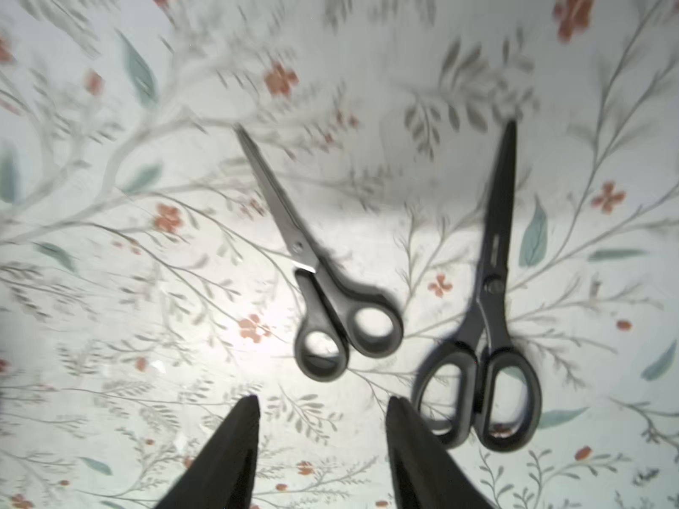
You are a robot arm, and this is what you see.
Input: Given pixel (648,389) and pixel (237,216), return the one farther from the camera.
Output: pixel (648,389)
Input: Along the viewing direction, how far away is pixel (449,289)? [centimeters]
Output: about 15.3 cm
Input: At what distance from the camera does pixel (50,68) appear? [centimeters]
Output: about 12.0 cm
